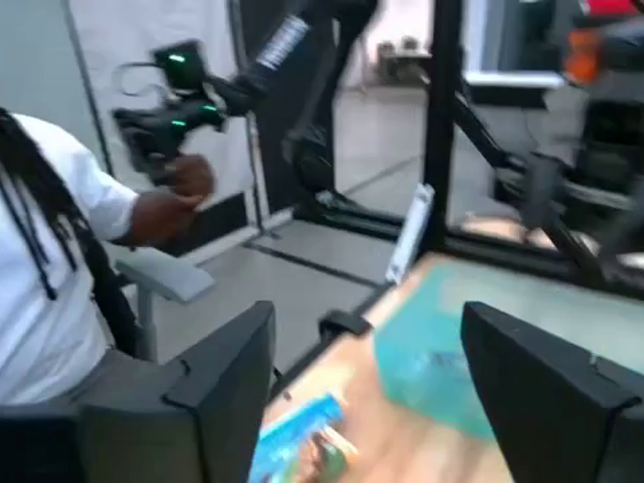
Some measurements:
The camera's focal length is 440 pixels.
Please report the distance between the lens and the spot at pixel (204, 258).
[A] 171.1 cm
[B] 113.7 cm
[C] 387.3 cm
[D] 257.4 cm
D
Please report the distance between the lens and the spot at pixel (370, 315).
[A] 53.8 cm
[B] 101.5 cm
A
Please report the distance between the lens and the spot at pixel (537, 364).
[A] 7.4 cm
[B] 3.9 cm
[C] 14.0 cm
A
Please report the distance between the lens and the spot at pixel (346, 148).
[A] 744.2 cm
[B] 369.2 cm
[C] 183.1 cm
B
